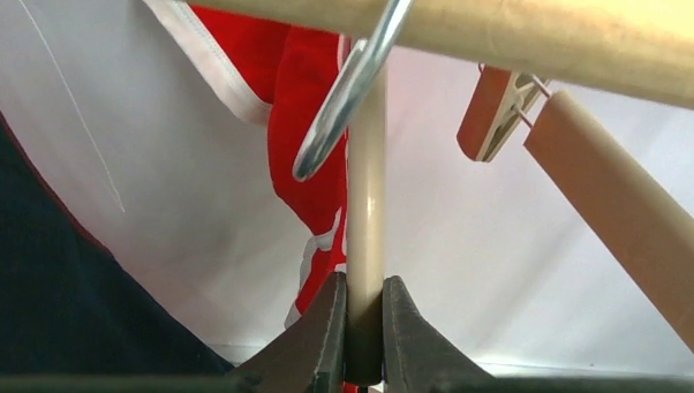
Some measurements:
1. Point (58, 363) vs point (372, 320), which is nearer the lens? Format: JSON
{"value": "point (372, 320)"}
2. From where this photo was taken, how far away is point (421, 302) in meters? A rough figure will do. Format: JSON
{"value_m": 0.56}
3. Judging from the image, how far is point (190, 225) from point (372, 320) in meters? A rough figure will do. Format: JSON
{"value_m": 0.38}
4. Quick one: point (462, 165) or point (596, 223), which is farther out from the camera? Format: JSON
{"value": "point (462, 165)"}
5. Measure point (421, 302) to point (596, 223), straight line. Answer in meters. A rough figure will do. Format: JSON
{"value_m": 0.40}
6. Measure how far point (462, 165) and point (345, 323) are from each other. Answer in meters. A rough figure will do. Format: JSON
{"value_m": 0.33}
